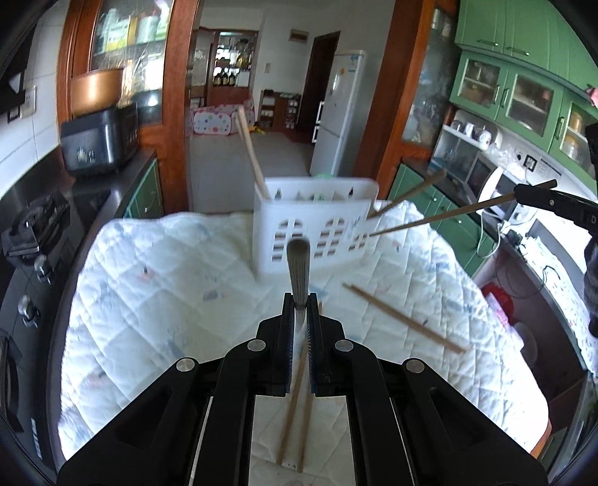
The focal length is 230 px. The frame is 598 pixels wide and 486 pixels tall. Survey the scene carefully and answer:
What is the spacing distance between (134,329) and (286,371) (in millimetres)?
283

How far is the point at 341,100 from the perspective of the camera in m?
1.76

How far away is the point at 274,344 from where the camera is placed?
0.274 ft

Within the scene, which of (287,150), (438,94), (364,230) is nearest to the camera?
(364,230)

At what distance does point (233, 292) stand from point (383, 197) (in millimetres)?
1361

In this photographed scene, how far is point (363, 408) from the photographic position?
4.9 cm

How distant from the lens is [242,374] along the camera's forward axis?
0.206 ft

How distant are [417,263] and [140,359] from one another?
1.693 feet

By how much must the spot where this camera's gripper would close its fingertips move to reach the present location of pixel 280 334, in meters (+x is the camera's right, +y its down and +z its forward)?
(-0.009, 0.003, -0.042)

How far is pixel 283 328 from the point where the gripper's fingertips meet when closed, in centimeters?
3.9

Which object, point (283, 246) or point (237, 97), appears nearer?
point (283, 246)

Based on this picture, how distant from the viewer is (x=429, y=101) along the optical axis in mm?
1116

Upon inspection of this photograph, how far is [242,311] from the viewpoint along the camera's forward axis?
0.986 ft

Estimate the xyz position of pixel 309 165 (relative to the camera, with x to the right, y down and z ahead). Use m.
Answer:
(0.100, -1.000, 2.897)

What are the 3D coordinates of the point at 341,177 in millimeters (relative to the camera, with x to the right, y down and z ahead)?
(380, -624, 2145)

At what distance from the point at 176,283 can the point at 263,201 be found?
189 mm

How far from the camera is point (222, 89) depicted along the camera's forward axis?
12.048 ft

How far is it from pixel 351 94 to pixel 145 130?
5.221 feet

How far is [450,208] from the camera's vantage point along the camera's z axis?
100.5 centimetres

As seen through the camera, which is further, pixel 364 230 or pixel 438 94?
pixel 438 94

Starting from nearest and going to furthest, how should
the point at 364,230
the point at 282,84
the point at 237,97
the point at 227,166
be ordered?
the point at 364,230, the point at 227,166, the point at 282,84, the point at 237,97

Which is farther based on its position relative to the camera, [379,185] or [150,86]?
[379,185]

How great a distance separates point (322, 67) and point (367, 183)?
402.7 centimetres

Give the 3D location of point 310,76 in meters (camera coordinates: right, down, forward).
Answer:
(0.163, -3.047, 3.472)

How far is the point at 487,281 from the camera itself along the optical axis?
1.00 meters

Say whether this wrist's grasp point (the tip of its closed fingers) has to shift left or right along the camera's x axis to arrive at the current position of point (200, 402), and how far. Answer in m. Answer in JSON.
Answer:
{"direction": "left", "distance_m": 0.032}

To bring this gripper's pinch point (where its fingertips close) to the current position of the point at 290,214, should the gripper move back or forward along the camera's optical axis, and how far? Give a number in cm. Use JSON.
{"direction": "forward", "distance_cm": 14.1}
